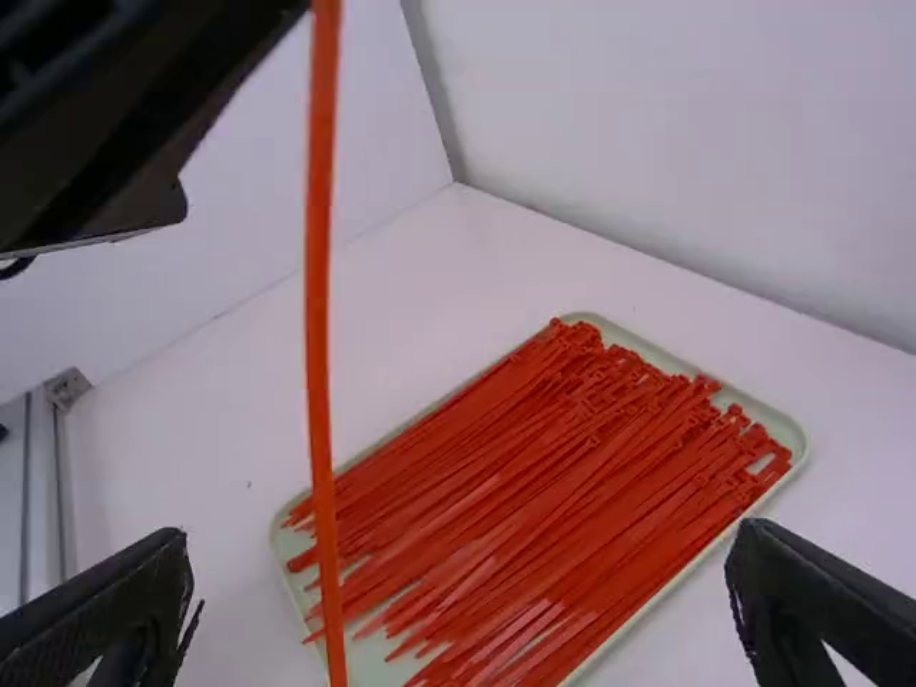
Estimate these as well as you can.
[request] Give the distance from the end effector fingertips to the pale green tray located at (369, 664). Round it. Reply in plain English.
[reply] Distance is 34 cm.
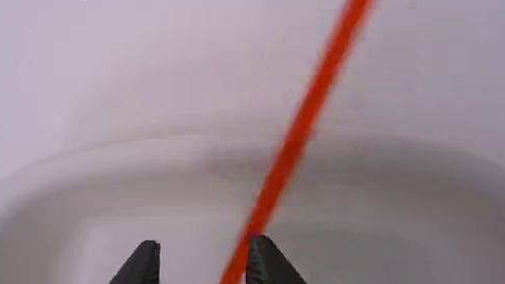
[request] Give the distance from the end effector fingertips to the shallow white dish located at (408, 234). Round it. Reply in plain English.
[reply] Distance is 8 cm.
